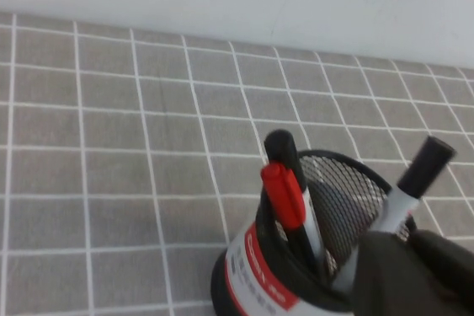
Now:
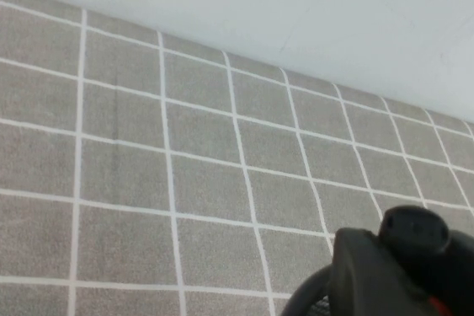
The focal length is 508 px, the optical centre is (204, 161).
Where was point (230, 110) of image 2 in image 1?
[238, 83]
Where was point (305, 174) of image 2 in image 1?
[295, 120]
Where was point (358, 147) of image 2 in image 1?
[335, 96]
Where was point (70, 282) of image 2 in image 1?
[153, 196]
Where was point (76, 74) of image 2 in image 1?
[133, 74]
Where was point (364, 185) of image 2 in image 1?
[341, 122]
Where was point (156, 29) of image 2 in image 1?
[179, 34]
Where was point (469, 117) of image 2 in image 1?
[432, 61]
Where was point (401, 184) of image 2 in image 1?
[370, 118]
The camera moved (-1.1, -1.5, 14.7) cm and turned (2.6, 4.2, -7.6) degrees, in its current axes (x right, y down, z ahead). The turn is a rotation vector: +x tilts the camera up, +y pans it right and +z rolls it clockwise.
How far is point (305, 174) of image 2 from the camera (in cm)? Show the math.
Match in image 1: (295, 120)
Lens distortion: small
Corrected for the turn = (295, 120) rotated by (-2.6, -4.2, 7.6) degrees = (260, 153)
Shift in x = 260 - 305 = -45 px
Pixels from centre = 260 - 204 = 56 px
Depth = (focal length * move right - pixels from centre * move ahead) / shift = (508 * (-1.1) - 56 * 14.7) / (-45) = (-558.8 - 823.2) / (-45) = -1382 / (-45) = 30.7 cm
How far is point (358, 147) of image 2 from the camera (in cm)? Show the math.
Match in image 1: (335, 96)
Lens distortion: small
Corrected for the turn = (335, 96) rotated by (-2.6, -4.2, 7.6) degrees = (301, 135)
Shift in x = 301 - 358 = -57 px
Pixels from centre = 301 - 204 = 97 px
Depth = (focal length * move right - pixels from centre * move ahead) / shift = (508 * (-1.1) - 97 * 14.7) / (-57) = (-558.8 - 1425.9) / (-57) = -1984.7 / (-57) = 34.8 cm
